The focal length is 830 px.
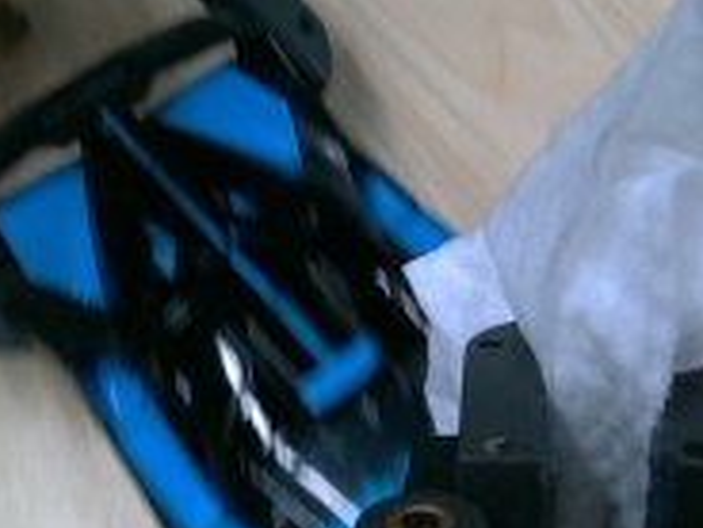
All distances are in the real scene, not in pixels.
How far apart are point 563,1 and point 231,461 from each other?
0.137 m

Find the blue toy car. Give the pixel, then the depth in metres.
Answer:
(223, 346), 0.136 metres

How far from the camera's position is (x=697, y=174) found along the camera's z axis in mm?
80

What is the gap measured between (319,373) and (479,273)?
3.9 cm

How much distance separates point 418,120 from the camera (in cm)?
18.8

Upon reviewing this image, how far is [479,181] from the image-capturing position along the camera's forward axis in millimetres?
173

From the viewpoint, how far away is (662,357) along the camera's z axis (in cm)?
7.7

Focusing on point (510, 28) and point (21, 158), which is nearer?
point (21, 158)

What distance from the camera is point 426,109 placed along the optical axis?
189mm

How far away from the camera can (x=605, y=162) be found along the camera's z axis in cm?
8.4

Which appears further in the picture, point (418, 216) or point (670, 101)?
point (418, 216)

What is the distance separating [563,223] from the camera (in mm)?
87

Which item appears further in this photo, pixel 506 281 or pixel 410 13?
pixel 410 13

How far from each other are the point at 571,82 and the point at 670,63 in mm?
106

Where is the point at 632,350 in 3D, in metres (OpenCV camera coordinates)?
(0.027, 0.008, 0.077)

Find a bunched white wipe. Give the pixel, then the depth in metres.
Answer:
[662, 254], 0.079 metres

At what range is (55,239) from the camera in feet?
0.505

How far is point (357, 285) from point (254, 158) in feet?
0.107

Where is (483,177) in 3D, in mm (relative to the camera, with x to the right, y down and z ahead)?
(28, -18, 173)
